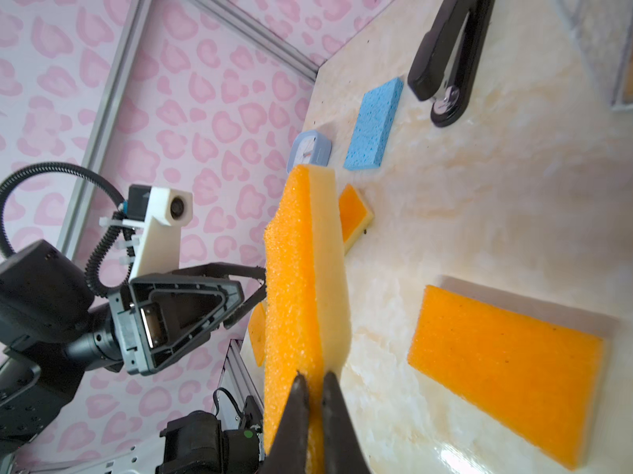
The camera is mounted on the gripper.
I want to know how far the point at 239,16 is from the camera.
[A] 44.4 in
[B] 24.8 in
B
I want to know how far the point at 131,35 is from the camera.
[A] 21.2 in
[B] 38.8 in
A
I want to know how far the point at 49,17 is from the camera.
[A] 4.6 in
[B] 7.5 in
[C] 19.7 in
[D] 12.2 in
C
